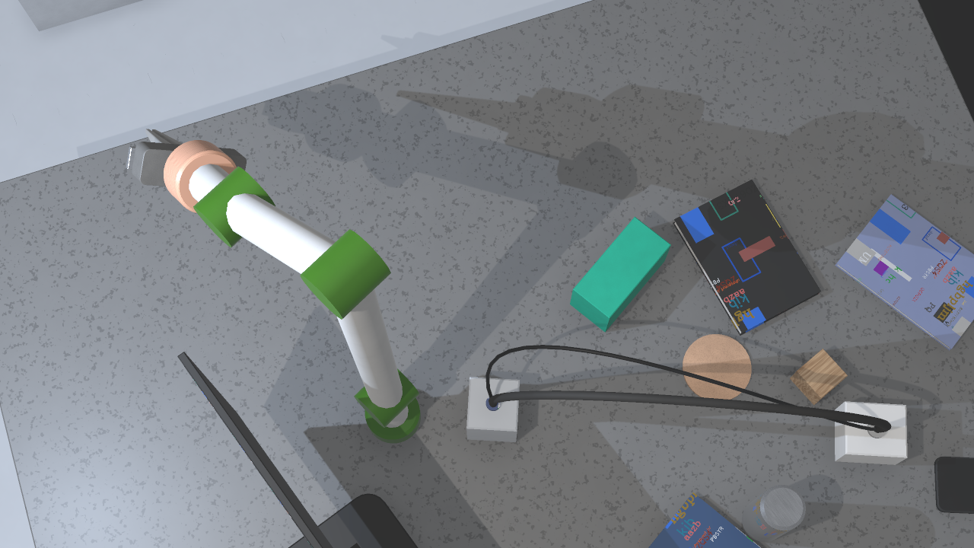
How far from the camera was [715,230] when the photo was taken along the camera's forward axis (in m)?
1.916

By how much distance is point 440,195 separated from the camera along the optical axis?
6.386ft

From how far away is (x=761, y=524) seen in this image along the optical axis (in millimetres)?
1725

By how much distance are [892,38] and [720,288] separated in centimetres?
43.9

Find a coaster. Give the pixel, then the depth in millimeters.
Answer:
[717, 365], 1878 millimeters

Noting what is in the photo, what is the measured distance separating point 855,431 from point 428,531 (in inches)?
21.21

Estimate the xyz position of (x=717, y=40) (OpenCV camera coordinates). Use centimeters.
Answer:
(31.4, -31.8, 200.9)

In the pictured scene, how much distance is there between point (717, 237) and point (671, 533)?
389mm

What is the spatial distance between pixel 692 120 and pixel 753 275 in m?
0.232

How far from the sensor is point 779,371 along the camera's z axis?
1.880 metres

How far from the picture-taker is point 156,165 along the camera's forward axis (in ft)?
4.768

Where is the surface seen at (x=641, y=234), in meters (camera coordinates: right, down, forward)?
(0.194, -0.050, 1.854)

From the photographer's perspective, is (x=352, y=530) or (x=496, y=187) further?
(x=496, y=187)

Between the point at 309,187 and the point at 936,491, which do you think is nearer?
the point at 936,491

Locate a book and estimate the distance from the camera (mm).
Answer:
(746,257), 1906 mm

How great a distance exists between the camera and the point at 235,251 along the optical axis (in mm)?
1925

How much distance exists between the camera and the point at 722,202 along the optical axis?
1.927 m

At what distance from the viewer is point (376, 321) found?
4.463 ft

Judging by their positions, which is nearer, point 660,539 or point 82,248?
point 660,539
